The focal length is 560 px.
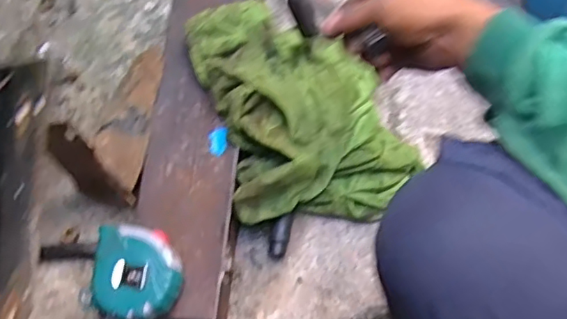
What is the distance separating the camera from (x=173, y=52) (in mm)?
682

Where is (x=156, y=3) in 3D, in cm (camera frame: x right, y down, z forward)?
(-17.7, -21.9, 79.3)

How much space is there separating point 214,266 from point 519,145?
13.44 inches

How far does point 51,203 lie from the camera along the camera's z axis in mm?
703

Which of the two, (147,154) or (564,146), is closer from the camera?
(564,146)

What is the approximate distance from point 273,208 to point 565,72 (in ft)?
1.093

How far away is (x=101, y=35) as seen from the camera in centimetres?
78.2

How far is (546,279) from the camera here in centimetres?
31.5

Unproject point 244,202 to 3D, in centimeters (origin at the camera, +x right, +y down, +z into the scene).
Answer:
(-4.2, 4.7, 61.0)

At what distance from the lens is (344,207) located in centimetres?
63.3

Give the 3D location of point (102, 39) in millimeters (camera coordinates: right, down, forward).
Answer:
(-248, -165, 780)

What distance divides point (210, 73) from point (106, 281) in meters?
0.250

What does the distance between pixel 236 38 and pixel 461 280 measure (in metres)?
0.445

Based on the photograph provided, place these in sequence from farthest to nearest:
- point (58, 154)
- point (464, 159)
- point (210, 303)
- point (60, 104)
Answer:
point (60, 104)
point (58, 154)
point (210, 303)
point (464, 159)

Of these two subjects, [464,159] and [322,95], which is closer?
[464,159]

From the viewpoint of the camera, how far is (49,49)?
772mm

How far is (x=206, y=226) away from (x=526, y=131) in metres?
0.358

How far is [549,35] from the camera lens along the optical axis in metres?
0.400

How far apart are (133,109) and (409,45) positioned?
13.02 inches

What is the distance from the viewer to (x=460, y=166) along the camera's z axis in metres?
0.361

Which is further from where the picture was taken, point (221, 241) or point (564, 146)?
point (221, 241)

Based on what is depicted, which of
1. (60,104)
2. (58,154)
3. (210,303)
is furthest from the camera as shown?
(60,104)

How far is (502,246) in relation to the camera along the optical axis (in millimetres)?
325
